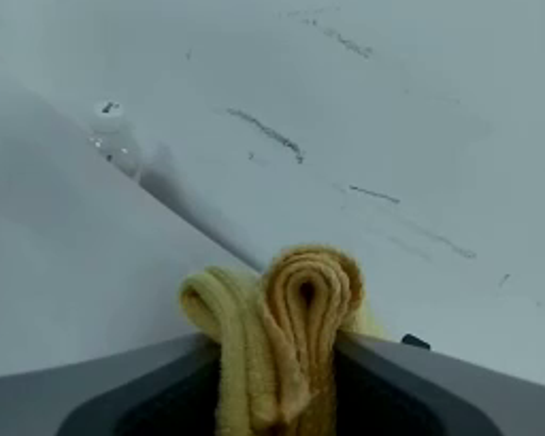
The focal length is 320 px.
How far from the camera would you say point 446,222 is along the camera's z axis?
9.30 inches

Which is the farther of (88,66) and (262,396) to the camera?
(88,66)

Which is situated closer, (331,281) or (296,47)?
(331,281)

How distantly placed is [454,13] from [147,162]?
13.34 inches

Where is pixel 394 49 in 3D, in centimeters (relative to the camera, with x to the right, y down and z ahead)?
(8.2, -11.2, 18.9)

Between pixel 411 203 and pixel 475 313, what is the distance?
0.131m

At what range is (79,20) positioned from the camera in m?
0.306

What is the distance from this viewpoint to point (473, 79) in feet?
0.575

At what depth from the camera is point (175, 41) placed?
0.264 metres

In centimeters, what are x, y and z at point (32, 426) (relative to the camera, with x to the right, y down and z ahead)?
(-4.4, 4.0, 4.8)

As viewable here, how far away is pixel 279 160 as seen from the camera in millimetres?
278

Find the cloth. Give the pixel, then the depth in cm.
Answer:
(286, 371), 9.2 cm

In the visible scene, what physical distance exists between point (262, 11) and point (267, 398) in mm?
245

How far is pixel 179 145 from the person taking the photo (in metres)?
0.326

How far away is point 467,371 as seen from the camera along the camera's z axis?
0.073m

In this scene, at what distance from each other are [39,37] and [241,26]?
35.3cm

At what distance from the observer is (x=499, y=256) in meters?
0.228
